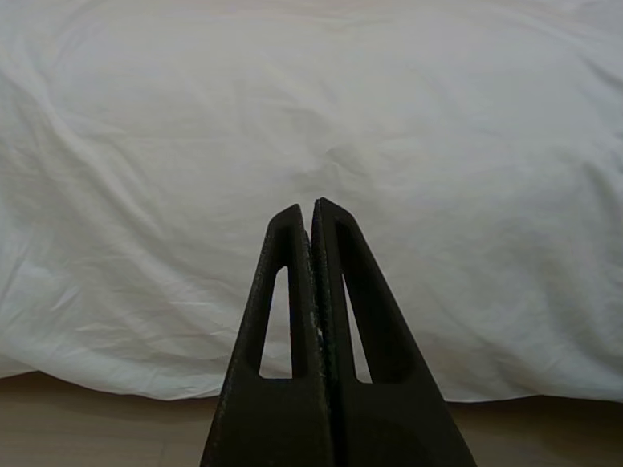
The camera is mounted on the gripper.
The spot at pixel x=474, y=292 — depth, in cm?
Somewhere near 56.1 cm.

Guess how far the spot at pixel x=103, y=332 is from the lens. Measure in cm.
Roughly 61.0 cm from the viewpoint.

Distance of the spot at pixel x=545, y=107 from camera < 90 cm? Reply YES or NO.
YES

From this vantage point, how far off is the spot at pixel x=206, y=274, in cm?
Looks like 55.7 cm.

